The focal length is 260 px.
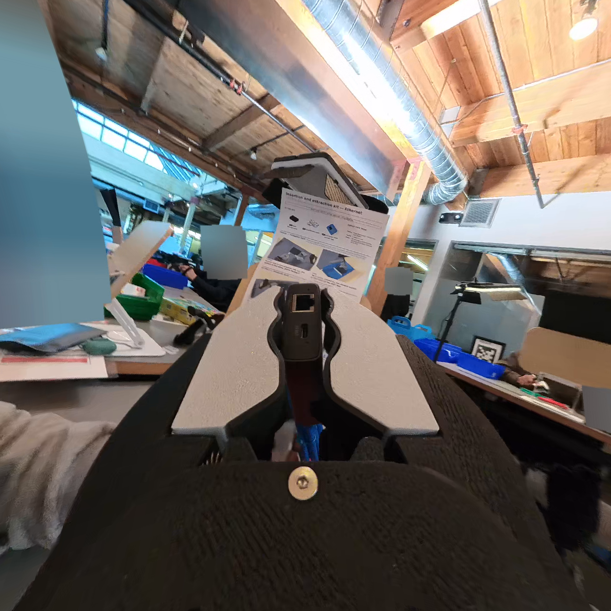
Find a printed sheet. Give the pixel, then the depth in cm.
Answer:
[317,244], 69.2 cm

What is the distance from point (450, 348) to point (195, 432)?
2.332 meters

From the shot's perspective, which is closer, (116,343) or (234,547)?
(234,547)

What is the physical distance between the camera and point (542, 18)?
185.6 cm

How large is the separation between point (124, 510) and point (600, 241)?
4.222m

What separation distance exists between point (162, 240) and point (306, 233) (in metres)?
0.348

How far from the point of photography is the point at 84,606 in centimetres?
3.7

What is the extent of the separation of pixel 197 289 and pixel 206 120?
14.225 feet

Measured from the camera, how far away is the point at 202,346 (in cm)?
8.9

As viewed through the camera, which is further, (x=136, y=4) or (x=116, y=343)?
(x=136, y=4)

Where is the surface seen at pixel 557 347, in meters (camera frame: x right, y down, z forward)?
(1.208, 0.204, 1.231)

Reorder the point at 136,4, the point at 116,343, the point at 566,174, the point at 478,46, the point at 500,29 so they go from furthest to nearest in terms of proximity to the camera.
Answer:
1. the point at 566,174
2. the point at 136,4
3. the point at 478,46
4. the point at 500,29
5. the point at 116,343

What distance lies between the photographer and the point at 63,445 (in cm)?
28.9

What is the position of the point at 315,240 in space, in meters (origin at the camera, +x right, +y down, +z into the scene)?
(0.028, -0.176, 0.692)

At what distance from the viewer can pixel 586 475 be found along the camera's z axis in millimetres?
1187

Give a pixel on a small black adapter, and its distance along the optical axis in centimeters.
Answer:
(301, 330), 11.0 centimeters

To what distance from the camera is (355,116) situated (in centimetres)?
261.3

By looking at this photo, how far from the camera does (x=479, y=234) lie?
357.5cm

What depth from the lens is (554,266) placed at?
360.1 cm
